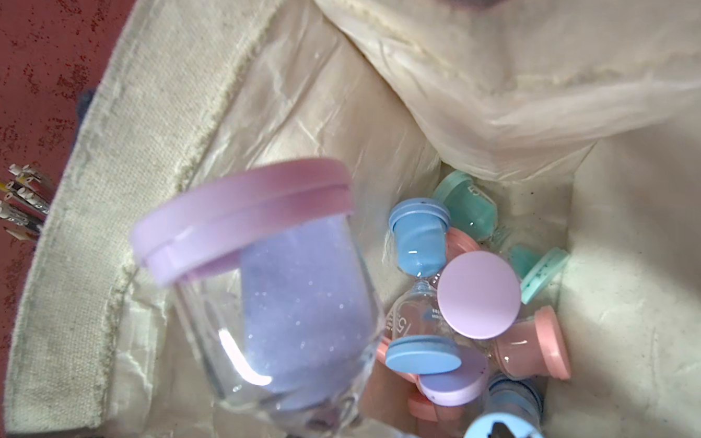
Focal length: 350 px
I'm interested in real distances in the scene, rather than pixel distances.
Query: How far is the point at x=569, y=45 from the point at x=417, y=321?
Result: 169 millimetres
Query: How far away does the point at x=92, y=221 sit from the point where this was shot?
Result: 126 millimetres
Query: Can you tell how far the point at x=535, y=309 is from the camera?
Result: 223 millimetres
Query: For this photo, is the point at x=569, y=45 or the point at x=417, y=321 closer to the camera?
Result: the point at x=569, y=45
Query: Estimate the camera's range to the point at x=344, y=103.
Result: 148 millimetres
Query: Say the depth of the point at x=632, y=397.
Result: 177 millimetres
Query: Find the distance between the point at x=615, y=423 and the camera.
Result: 182 millimetres
